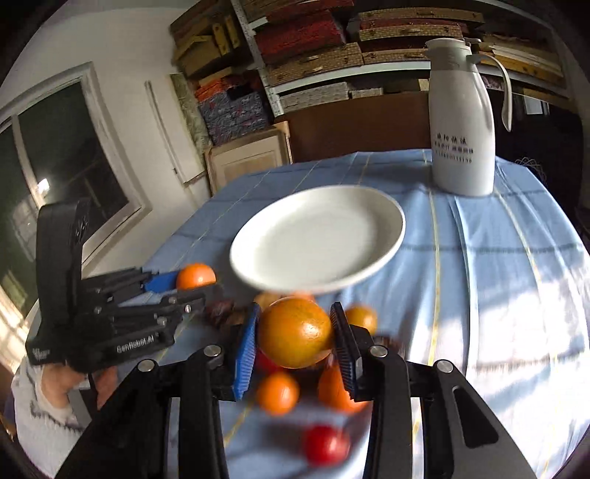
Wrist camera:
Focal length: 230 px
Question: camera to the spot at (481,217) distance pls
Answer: Approximately 27.6 centimeters.

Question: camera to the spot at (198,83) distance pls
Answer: Approximately 120.1 centimeters.

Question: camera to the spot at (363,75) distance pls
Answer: Approximately 90.9 centimeters.

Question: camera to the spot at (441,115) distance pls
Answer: Approximately 28.3 centimeters.

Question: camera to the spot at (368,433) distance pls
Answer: Approximately 13.3 centimeters.

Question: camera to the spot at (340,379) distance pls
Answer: Approximately 14.8 centimeters.

